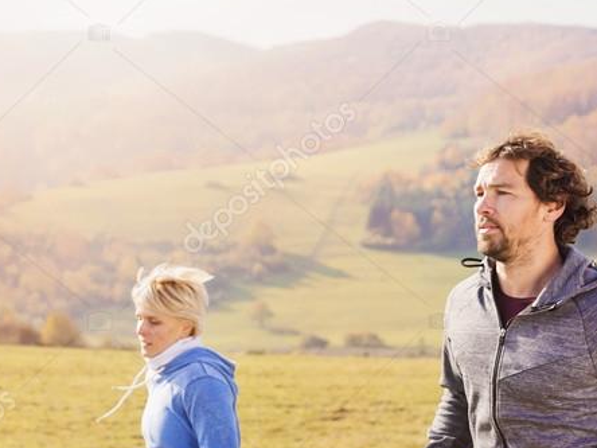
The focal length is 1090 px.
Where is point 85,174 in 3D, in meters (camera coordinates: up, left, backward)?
(2.95, 12.60, -63.82)

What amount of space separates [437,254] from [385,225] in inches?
140

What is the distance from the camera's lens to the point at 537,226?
3679 mm

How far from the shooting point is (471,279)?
3889 millimetres

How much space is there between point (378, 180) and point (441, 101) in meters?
17.6

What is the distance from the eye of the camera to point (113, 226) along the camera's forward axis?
2209 inches

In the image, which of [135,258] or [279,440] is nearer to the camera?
[279,440]

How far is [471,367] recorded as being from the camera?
378 centimetres

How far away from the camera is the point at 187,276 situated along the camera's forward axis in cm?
436

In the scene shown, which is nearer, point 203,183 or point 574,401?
point 574,401

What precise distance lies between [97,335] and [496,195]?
37.4 meters

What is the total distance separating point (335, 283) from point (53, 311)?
14190 mm

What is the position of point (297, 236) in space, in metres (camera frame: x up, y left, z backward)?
(-0.63, 0.07, -56.55)

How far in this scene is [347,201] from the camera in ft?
206

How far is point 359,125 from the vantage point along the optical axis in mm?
75397

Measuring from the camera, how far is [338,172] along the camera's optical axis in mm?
64712

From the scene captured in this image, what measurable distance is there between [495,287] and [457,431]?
656 mm

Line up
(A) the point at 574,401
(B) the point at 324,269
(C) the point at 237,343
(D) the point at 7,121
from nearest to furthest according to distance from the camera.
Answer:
1. (A) the point at 574,401
2. (C) the point at 237,343
3. (B) the point at 324,269
4. (D) the point at 7,121

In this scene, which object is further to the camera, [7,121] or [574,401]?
[7,121]

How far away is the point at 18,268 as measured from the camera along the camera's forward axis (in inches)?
2211

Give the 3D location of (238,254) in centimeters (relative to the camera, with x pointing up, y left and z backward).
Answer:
(-156, 302, -5475)

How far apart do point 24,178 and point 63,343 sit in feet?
113

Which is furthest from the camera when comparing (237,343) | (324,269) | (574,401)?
(324,269)
